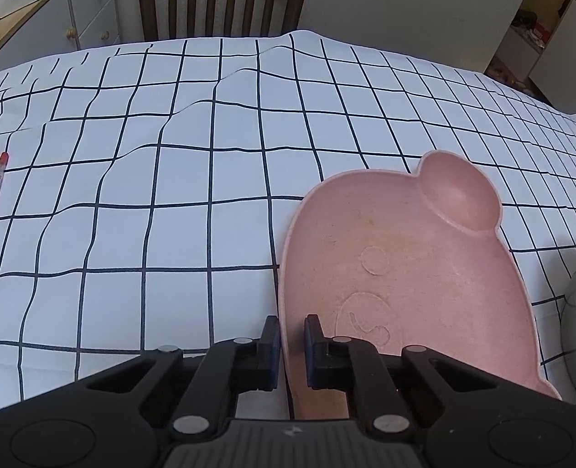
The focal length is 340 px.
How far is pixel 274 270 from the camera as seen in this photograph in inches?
7.64

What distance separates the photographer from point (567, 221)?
0.875 feet

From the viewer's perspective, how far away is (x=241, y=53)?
0.305m

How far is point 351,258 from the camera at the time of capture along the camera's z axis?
18.8cm

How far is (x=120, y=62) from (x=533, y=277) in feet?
1.374

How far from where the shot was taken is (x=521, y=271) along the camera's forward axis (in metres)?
0.222

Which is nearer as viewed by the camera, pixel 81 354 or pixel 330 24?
pixel 81 354

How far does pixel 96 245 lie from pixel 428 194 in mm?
215

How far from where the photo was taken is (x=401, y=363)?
0.091 m

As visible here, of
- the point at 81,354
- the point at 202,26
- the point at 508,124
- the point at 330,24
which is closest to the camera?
the point at 81,354

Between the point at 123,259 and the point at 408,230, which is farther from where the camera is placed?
the point at 408,230

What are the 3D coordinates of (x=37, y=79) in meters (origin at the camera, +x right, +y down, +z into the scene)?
(-0.254, -0.159, 0.251)

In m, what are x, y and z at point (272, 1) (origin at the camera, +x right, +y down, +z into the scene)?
(-0.039, -0.591, 0.722)

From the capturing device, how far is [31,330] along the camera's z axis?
0.149m

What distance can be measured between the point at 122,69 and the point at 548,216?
1.424 feet

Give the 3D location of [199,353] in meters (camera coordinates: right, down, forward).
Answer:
(-0.046, 0.061, 0.163)

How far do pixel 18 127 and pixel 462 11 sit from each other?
1.185 metres

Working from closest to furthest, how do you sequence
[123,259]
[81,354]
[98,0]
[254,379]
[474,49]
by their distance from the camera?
[254,379] < [81,354] < [123,259] < [98,0] < [474,49]

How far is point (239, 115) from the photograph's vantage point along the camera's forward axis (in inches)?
10.00

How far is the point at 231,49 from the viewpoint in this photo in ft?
1.007

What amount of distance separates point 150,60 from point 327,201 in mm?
235

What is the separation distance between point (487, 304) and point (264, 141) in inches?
7.50

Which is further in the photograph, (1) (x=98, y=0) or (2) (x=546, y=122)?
(1) (x=98, y=0)
